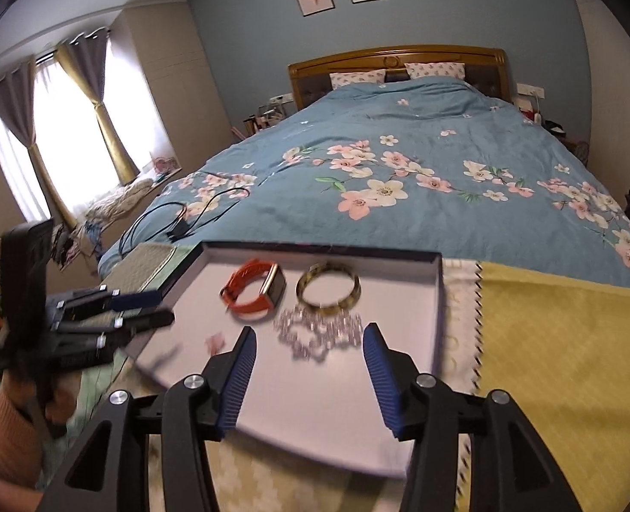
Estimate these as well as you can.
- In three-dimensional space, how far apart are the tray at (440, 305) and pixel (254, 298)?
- 18.5cm
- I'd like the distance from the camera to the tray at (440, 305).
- 18.3cm
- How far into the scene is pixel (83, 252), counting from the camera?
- 142.6cm
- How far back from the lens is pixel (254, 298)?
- 27.4cm
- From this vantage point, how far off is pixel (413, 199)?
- 48.0cm
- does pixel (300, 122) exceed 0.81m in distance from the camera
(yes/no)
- yes
